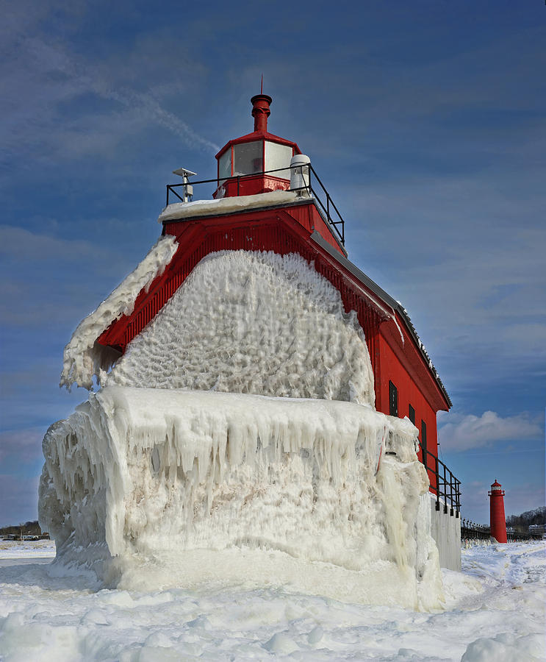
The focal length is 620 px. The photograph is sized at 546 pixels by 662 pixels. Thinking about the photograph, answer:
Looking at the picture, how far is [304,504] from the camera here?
26.4ft

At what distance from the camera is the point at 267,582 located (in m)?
7.11

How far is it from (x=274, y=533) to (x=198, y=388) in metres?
4.77

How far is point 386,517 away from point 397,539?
0.32 m

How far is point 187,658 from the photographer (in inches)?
154

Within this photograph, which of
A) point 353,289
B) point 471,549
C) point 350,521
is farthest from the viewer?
point 471,549

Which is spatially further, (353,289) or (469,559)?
(469,559)

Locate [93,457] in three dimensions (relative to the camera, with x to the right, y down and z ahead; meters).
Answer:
(-2.13, 1.50, 7.41)

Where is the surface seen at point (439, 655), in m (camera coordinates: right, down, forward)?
(1.18, 2.30, 4.41)

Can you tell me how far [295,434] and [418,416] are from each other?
8718 mm

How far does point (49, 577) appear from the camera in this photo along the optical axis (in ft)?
27.2

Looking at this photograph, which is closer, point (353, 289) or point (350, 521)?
point (350, 521)

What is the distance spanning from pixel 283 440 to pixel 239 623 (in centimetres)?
316

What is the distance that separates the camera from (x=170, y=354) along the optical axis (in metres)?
12.7

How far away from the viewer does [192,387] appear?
12.2 meters

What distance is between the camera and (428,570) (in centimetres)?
909

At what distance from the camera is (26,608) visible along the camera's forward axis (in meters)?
5.23

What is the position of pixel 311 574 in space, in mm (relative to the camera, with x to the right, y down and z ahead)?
(469, 2925, 7516)

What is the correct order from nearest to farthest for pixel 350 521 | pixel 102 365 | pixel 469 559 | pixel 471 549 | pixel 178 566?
pixel 178 566
pixel 350 521
pixel 102 365
pixel 469 559
pixel 471 549

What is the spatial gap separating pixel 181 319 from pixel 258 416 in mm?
5462

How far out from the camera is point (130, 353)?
43.2 ft

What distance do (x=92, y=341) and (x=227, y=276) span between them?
316 centimetres

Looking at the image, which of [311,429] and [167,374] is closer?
[311,429]
